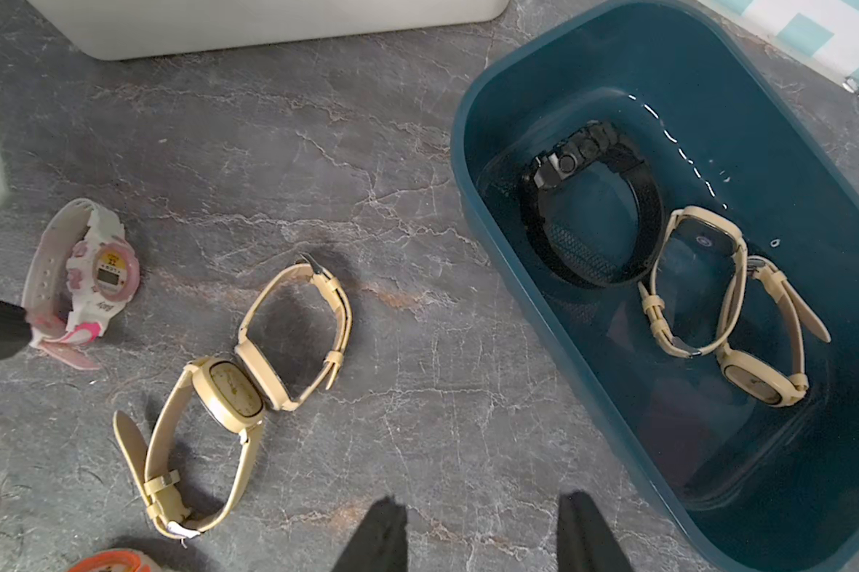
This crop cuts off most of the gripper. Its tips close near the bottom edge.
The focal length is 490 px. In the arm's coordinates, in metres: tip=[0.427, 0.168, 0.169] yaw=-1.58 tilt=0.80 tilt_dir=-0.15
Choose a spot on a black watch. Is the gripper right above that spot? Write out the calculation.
Black watch: at (598, 142)
Where the gripper would land: (434, 477)
Offset right in the picture ≈ 0.075 m
Offset up in the picture ≈ 0.150 m
Picture right, in the arm's axes = (cos(yaw), sin(yaw)) = (cos(-1.58), sin(-1.58)) = (-0.009, -1.000)
Picture up, in the arm's axes = (-sin(yaw), cos(yaw)) = (1.000, -0.009)
Move = offset right · picture right + offset up · picture up = 0.075 · (-0.009, -1.000) + 0.150 · (1.000, -0.009) = (0.149, -0.076) m
Target = tip + move = (0.427, 0.168) + (0.149, -0.076) = (0.576, 0.092) m
Length of the move = √(0.149² + (-0.076)²) = 0.167 m
Lined up (within 0.02 m)? 0.167 ≥ 0.02, so no
